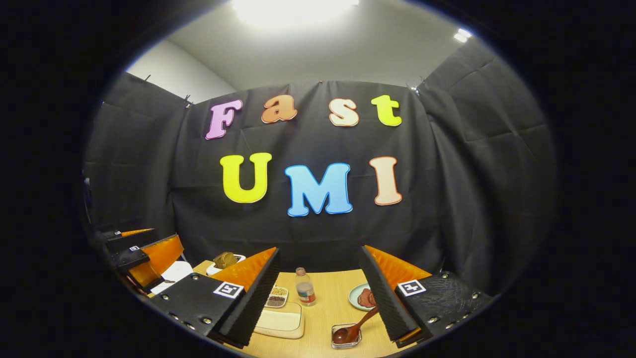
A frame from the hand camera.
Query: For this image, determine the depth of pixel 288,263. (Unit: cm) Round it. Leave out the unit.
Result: 79
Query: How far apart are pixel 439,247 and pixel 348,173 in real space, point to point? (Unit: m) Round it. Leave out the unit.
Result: 0.78
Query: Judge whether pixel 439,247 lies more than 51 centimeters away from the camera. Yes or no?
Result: Yes
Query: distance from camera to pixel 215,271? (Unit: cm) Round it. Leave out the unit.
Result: 43
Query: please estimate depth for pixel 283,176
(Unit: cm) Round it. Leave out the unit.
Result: 86
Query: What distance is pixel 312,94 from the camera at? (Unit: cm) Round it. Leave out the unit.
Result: 96
